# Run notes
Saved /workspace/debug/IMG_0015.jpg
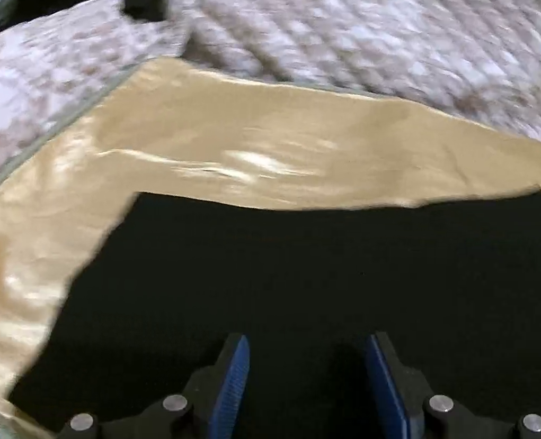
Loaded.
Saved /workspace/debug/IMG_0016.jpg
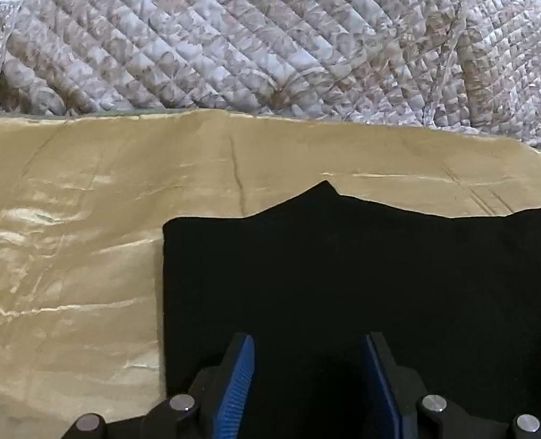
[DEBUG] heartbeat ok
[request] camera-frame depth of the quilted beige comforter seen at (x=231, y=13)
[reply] 16.2 inches
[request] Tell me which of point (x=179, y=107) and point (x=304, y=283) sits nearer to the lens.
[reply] Point (x=304, y=283)
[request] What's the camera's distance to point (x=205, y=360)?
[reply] 5.1 inches
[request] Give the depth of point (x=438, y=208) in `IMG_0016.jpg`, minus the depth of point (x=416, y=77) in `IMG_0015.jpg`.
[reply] -5.5 inches
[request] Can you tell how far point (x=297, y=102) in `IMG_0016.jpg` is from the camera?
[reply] 18.9 inches
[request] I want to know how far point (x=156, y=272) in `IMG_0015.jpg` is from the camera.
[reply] 6.3 inches
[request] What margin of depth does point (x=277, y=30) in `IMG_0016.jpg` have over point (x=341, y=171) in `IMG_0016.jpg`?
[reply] 4.3 inches
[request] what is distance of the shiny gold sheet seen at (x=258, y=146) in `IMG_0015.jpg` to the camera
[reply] 11.3 inches
